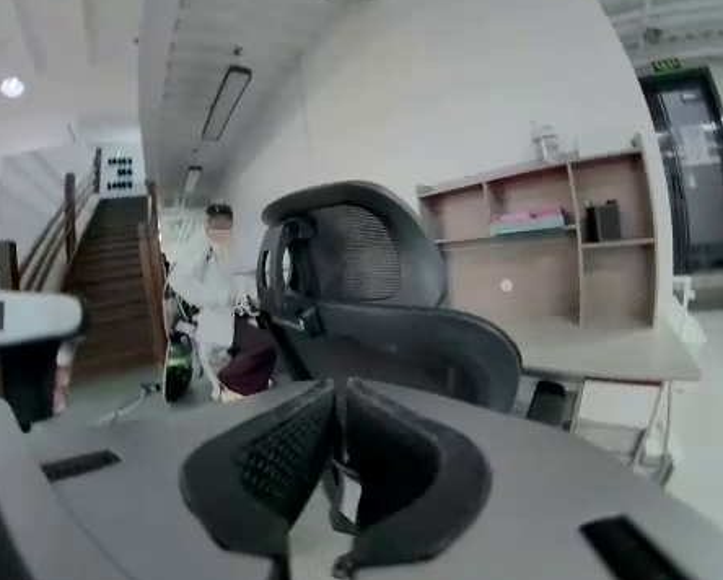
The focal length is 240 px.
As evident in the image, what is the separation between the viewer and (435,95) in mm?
953

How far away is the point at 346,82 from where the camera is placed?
4.289 ft

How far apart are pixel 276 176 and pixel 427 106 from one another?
1.706 meters

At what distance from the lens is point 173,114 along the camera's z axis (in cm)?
185.4

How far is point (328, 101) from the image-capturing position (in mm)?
1473

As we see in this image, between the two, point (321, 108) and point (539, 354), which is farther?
point (321, 108)

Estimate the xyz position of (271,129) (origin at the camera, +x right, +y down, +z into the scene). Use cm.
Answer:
(-92.7, -166.2, 212.6)

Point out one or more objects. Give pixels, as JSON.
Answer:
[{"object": "chair", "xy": [367, 289]}]

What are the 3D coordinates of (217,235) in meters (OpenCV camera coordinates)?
(-0.854, -0.311, 1.289)

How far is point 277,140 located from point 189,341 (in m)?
1.975

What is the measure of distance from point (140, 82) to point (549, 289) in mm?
2918

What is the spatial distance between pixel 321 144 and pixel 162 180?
3.690 metres

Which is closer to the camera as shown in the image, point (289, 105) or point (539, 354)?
point (539, 354)

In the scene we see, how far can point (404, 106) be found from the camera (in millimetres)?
1088

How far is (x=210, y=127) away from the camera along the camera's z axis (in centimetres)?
189.1

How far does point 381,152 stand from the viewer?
49.98 inches

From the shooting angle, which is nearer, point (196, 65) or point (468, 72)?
point (468, 72)

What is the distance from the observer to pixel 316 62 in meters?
1.448
